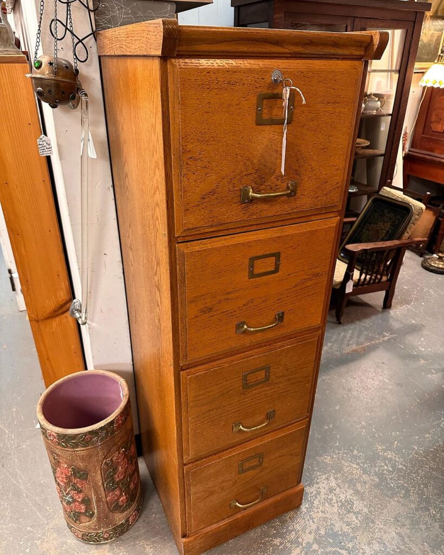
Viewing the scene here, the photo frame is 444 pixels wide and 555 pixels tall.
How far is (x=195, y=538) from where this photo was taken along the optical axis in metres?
1.30

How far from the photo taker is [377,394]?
81.0 inches

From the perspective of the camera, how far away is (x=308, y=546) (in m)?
1.38

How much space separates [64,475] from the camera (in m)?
1.25

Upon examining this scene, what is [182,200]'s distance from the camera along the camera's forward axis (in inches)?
32.4

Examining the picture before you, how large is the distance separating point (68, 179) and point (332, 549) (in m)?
1.43

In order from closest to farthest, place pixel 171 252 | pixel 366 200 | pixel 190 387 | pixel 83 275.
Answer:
pixel 171 252 < pixel 190 387 < pixel 83 275 < pixel 366 200

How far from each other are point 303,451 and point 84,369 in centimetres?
88

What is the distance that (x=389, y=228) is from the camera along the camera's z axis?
2.73 meters

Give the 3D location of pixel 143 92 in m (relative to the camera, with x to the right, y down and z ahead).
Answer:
(-0.15, -0.36, 0.81)

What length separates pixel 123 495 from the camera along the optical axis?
1351 mm

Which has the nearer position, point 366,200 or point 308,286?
point 308,286

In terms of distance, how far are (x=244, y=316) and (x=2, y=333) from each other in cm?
194

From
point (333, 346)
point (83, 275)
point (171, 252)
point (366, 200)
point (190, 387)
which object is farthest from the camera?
point (366, 200)

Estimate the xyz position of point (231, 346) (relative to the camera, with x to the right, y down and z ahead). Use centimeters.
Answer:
(2, 17, 104)

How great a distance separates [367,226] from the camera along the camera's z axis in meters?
2.86

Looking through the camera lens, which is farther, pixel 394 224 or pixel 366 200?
pixel 366 200

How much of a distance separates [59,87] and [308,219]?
66 centimetres

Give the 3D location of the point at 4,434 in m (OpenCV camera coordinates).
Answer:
(-0.92, 0.67, 1.76)

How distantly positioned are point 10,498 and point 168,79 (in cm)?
153

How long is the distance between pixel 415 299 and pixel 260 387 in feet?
7.09

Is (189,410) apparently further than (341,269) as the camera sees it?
No

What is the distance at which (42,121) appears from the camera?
1298 mm
